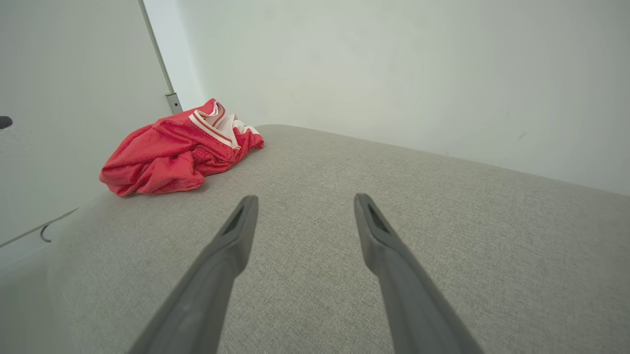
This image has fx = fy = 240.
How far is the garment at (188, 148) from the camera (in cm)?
38.1
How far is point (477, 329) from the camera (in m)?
0.15
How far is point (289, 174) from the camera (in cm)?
35.2
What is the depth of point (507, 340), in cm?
14.8
